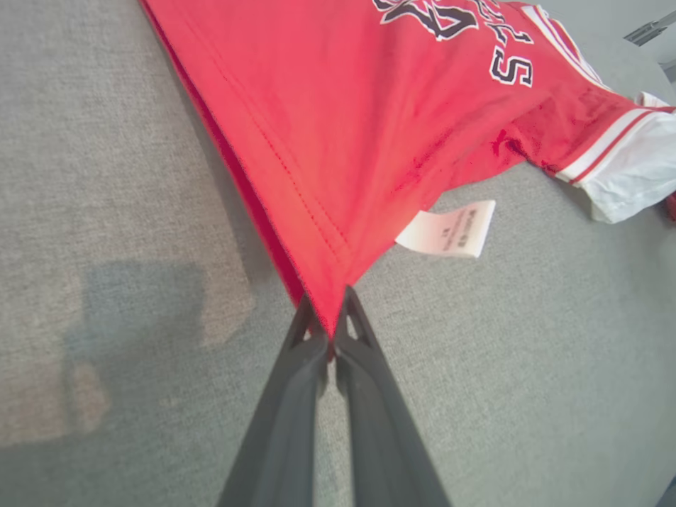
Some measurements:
1. So how far away from us is the point at (623, 186) in this picture? Answer in a sentence.
In camera coordinates, the point at (623, 186) has a depth of 28.0 centimetres.
2. So how far away from us is the point at (547, 257) in this picture? Answer in a sentence.
In camera coordinates, the point at (547, 257) has a depth of 26.4 centimetres.
3. So how far away from us is the point at (37, 158) in this picture? Answer in a sentence.
In camera coordinates, the point at (37, 158) has a depth of 13.1 centimetres.
4. So how far away from us is the point at (250, 257) in this picture? Answer in a sentence.
In camera coordinates, the point at (250, 257) has a depth of 16.0 centimetres.
5. So how far away from us is the point at (521, 205) in this picture? Answer in a sentence.
In camera coordinates, the point at (521, 205) has a depth of 26.2 centimetres.
6. So how far away from us is the point at (10, 410) in this picture? Answer in a sentence.
In camera coordinates, the point at (10, 410) has a depth of 11.3 centimetres.
7. the depth at the point at (483, 383)? Answer in a sentence.
The point at (483, 383) lies at roughly 21.0 centimetres from the camera.
